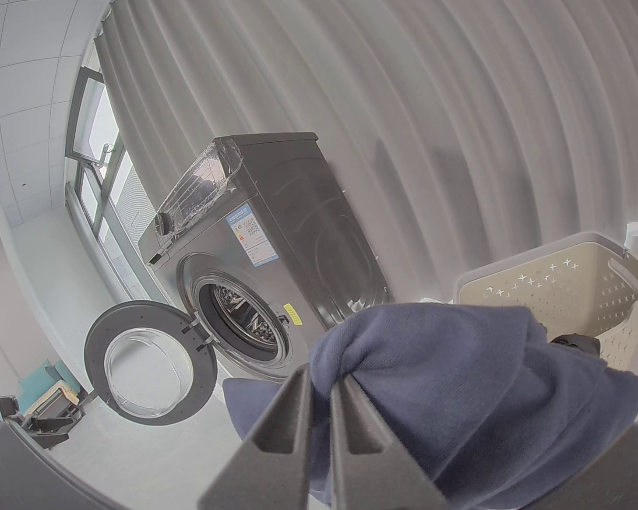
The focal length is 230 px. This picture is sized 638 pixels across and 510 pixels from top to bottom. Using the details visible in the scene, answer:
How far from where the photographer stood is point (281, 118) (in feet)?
2.703

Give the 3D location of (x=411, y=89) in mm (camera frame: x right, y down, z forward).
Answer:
(324, -568, 638)

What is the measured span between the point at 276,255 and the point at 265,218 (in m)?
0.070

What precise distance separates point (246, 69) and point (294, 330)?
1.029 metres

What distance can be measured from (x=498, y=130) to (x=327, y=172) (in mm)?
604

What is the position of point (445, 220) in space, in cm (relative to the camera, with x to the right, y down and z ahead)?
(51.1, -13.7, 83.8)

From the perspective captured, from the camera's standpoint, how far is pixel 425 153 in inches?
29.73

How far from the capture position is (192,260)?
55.5cm

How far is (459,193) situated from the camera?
0.743 metres

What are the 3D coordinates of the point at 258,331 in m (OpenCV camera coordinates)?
(-0.219, 0.281, 0.792)

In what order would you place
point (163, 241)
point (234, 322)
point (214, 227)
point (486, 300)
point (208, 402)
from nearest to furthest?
point (214, 227) → point (486, 300) → point (163, 241) → point (234, 322) → point (208, 402)

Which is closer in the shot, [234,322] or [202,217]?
[202,217]

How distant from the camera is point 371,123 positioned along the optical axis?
2.300 ft

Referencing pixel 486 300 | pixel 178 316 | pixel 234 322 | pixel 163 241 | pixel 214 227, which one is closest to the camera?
pixel 214 227

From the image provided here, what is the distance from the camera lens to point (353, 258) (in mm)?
630

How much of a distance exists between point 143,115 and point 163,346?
1407 millimetres

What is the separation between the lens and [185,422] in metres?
0.962

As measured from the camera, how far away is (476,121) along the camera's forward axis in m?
0.608

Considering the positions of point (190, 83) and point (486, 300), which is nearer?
point (486, 300)

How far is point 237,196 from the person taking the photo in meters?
0.381

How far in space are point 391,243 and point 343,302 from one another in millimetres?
507

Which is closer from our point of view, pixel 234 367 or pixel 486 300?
pixel 486 300

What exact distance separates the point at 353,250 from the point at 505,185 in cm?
62.0
